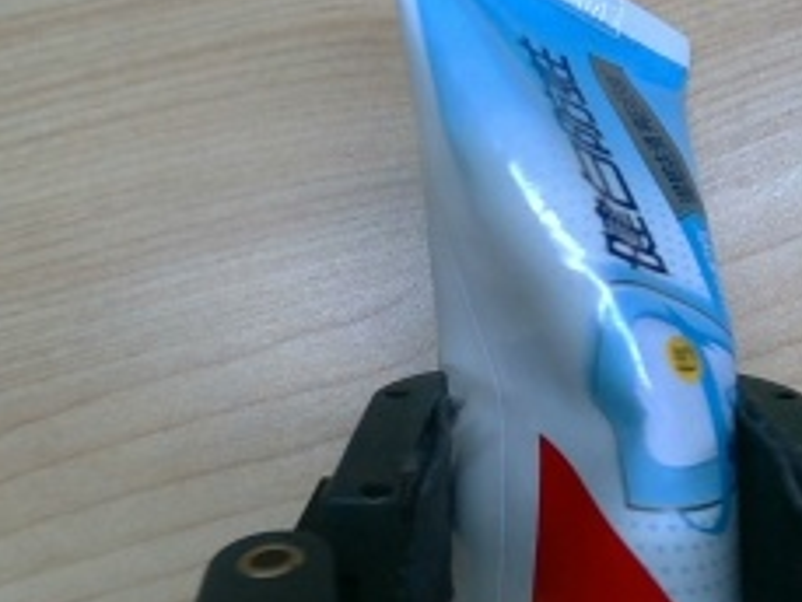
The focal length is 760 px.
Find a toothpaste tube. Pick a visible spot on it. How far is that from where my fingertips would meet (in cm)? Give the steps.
Where the fingertips would meet: at (573, 443), depth ≈ 11.4 cm
Toothpaste tube: at (586, 348), depth ≈ 8.6 cm
Ahead = object depth - fingertip depth = 8.6 - 11.4 = -2.8 cm
Right of the fingertips ≈ -0.1 cm
Down from the fingertips ≈ -1.2 cm
Distance = sqrt(ahead^2 + right^2 + down^2) = sqrt((-2.8)^2 + (-0.1)^2 + (-1.2)^2) = 3.0 cm
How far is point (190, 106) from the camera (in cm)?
14.0
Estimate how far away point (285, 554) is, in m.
0.069
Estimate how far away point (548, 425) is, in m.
0.081
